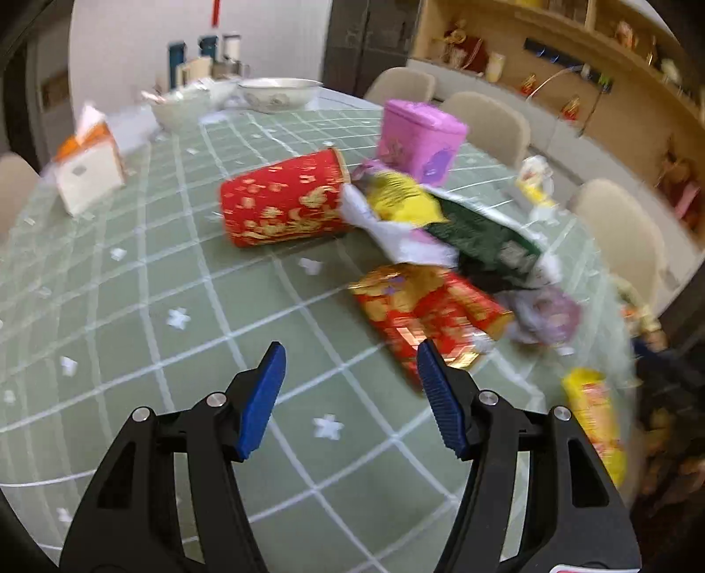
Give the depth of point (359, 326) relative to the camera.
Answer:
16.7 centimetres
Work out how far point (439, 388) is from the camera's viewpoint.
Answer:
8.8 centimetres
Point (329, 249) or point (274, 478), which one's closer?
Answer:
point (274, 478)
Depth comparison between point (298, 308) and point (366, 102): which is farther?
Answer:
point (366, 102)
For the log: distance between point (359, 326) and point (366, 102)?
Answer:
70.4 centimetres
Tell me the distance between point (298, 308) and point (194, 316).
Answer:
6.9 centimetres
What is the depth value of point (194, 316)?
Answer:
15.0 centimetres
